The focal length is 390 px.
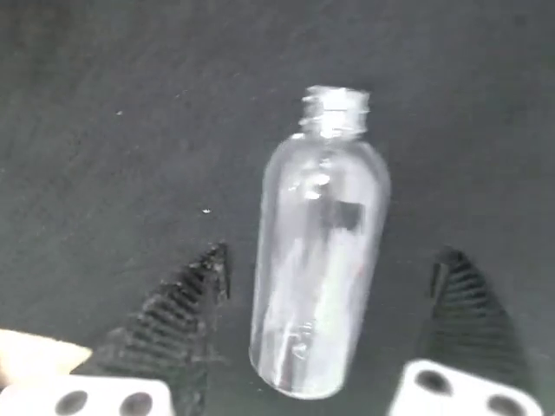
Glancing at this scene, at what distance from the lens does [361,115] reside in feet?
0.485

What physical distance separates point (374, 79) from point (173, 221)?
0.094 m

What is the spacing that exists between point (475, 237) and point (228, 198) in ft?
0.351

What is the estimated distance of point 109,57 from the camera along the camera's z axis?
0.133 meters

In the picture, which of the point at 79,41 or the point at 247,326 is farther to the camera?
the point at 247,326

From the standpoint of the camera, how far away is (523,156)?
15.8 centimetres

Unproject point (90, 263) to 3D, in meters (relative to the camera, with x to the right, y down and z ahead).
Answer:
(-0.075, 0.025, 0.163)

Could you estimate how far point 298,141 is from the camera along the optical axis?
151 mm

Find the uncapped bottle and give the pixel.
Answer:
(320, 234)

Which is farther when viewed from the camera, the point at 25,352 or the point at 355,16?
the point at 25,352

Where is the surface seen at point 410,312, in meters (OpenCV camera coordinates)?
(0.065, 0.050, 0.184)

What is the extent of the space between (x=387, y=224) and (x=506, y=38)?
80 mm

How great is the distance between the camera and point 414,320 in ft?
0.611

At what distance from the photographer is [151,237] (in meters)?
0.162

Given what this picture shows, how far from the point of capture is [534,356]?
19.9 centimetres

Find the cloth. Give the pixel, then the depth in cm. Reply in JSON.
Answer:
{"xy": [105, 105], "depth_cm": 13.9}

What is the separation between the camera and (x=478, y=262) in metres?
0.175

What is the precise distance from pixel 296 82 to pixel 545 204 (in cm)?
11.7
